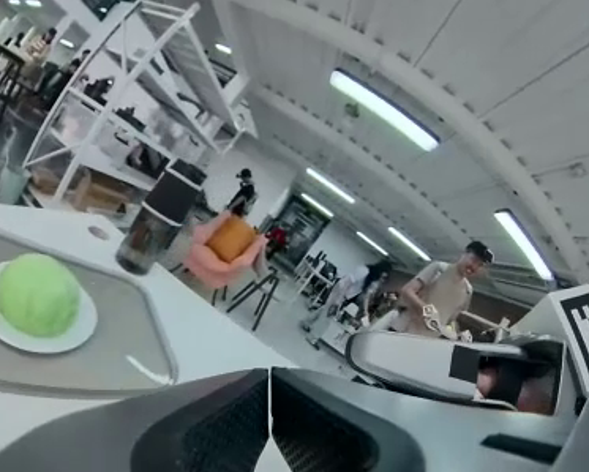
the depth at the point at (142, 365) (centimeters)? 24.2
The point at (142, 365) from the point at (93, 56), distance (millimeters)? 2221
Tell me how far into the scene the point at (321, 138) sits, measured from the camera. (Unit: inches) 161.5
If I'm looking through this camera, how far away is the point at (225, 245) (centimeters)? 235.2
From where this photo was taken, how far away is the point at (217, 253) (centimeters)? 231.6
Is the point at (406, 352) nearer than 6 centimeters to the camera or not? no
